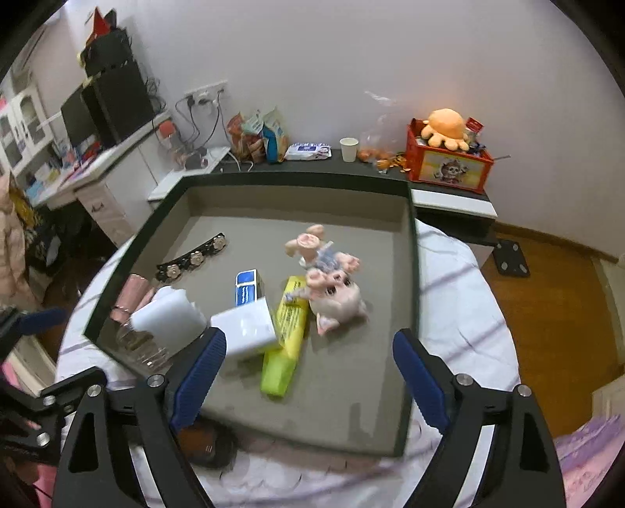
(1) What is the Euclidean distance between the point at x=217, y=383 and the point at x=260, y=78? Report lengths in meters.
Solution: About 1.076 meters apart.
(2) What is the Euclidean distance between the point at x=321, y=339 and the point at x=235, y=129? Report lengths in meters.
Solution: About 1.006 meters apart.
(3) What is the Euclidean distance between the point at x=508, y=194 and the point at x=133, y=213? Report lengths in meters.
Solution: About 1.873 meters apart.
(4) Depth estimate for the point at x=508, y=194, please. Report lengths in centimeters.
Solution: Depth: 92.4 centimeters.
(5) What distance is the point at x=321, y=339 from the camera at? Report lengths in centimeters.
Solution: It's about 19.4 centimeters away.
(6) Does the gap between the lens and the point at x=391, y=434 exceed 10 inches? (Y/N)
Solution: N
